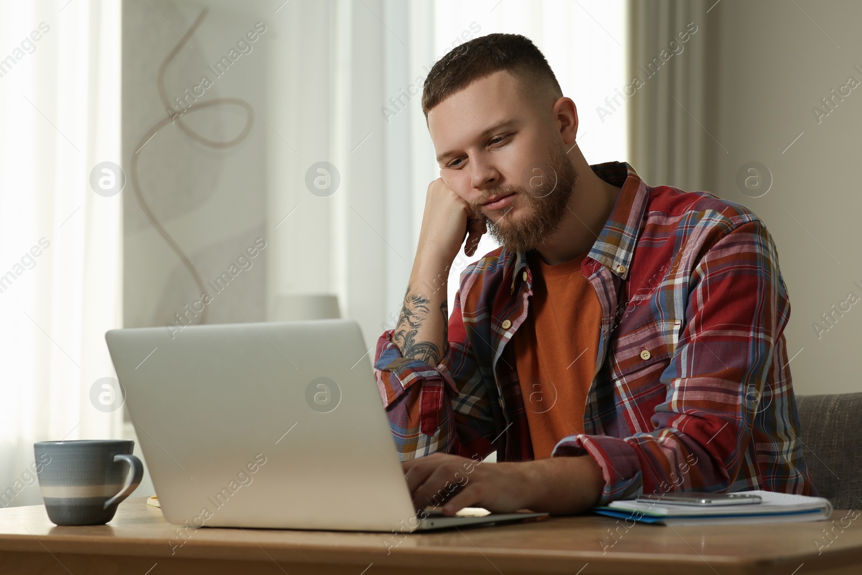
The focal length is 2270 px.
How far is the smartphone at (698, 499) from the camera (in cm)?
252.4
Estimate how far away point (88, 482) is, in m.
2.61
